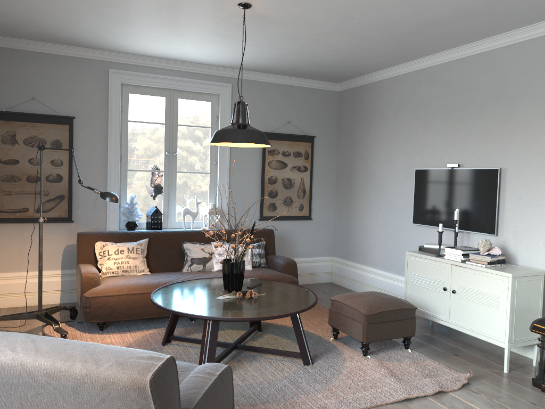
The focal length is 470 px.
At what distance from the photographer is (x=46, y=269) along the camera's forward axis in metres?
5.05

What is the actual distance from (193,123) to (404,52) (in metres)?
2.53

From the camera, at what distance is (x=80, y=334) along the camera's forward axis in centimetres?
403

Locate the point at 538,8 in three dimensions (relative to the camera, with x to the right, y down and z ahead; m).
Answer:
(1.99, -1.44, 3.52)

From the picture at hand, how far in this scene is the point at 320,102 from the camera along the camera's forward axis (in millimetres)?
6406

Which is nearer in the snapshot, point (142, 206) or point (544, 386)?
point (544, 386)

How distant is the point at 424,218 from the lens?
4.99 metres

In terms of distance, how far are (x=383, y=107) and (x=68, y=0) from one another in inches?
141

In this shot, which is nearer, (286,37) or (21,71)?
(286,37)

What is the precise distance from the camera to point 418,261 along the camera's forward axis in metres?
4.40

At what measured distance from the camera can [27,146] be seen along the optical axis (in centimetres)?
486

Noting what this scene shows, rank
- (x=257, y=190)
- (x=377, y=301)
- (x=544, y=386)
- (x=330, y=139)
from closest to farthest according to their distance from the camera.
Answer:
(x=544, y=386)
(x=377, y=301)
(x=257, y=190)
(x=330, y=139)

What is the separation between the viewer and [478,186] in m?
4.38

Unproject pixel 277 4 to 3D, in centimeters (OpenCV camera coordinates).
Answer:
(4, -150, 360)

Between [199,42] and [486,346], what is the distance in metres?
3.89

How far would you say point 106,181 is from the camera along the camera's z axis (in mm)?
5259

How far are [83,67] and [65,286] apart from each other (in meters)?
2.38

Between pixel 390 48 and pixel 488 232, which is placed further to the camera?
pixel 390 48

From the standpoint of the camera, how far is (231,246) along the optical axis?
362 centimetres

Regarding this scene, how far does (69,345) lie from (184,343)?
2.39 meters

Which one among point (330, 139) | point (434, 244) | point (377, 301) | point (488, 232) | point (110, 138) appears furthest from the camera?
point (330, 139)

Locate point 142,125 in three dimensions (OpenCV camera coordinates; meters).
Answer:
(-1.49, -0.88, 5.44)

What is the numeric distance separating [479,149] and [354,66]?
1.78 metres
